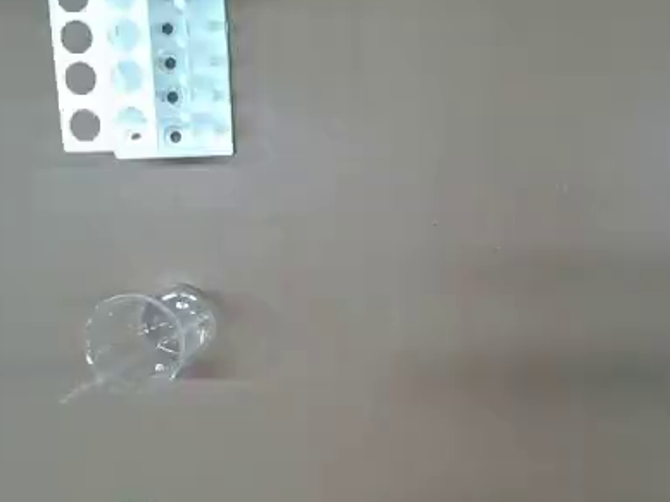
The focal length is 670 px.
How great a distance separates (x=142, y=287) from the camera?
0.614 m

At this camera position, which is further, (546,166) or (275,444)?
(275,444)

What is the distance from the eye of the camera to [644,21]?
0.549 m

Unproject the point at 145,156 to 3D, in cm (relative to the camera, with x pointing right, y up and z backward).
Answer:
(-16.1, 8.1, -60.0)

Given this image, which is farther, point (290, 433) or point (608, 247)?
point (290, 433)

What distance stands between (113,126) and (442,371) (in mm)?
332

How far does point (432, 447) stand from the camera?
591mm

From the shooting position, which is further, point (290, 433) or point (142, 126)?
point (290, 433)

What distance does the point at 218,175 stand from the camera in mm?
599

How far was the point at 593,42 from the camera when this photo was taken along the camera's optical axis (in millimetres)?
555

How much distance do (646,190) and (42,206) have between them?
52.8cm

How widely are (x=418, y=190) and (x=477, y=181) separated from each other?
5.1cm

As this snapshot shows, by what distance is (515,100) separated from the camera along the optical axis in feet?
1.854

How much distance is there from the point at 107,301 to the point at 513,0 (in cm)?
43.5

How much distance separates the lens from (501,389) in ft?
1.905

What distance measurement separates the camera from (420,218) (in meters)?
0.580

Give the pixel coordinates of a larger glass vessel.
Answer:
(149, 335)

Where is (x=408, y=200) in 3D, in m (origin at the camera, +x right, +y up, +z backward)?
(0.064, 0.043, -0.581)
